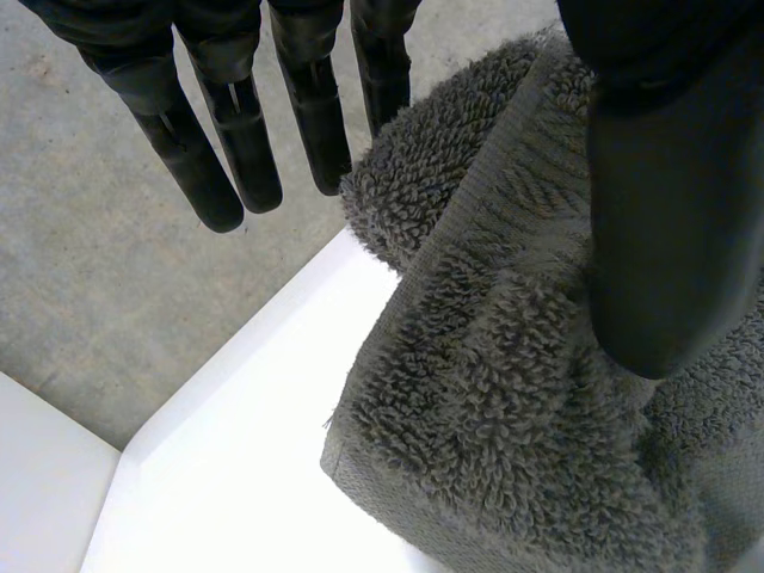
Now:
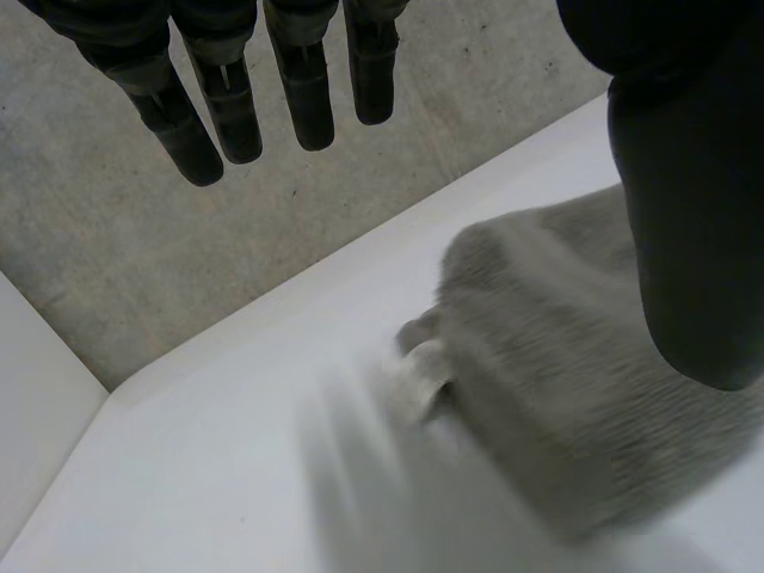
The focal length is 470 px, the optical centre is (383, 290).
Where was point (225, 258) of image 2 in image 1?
[197, 304]
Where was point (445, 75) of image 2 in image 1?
[357, 92]
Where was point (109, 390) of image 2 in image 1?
[120, 449]
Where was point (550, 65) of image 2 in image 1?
[450, 60]
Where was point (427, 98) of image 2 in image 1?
[346, 116]
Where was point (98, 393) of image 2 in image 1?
[110, 454]
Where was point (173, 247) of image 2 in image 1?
[148, 305]
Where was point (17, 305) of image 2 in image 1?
[16, 393]
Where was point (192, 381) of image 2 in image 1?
[194, 421]
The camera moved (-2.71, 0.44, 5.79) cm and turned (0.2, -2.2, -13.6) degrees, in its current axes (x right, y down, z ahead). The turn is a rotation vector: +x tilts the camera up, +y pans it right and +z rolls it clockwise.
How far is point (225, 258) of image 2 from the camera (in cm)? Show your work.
Same point in image 1: (197, 304)
Lens distortion: small
With the camera's turn undone = (197, 304) rotated by (-0.2, 2.2, 13.6) degrees = (219, 264)
Disparity in x = 219 − 225 = -6 px, too small to triangulate
Estimated depth ≈ 63.9 cm
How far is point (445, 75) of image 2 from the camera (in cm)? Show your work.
Same point in image 1: (357, 92)
Lens distortion: small
With the camera's turn undone = (357, 92) rotated by (-0.2, 2.2, 13.6) degrees = (422, 95)
Disparity in x = 422 − 445 = -23 px
Pixels from centre = 422 − 383 = 39 px
Depth = (focal length × move right − pixels from centre × move ahead) ÷ disparity = (470 × (-2.71) − 39 × 5.79) ÷ (-23) = (-1273.7 − 225.81) ÷ (-23) = -1499.51 ÷ (-23) = 65.2 cm
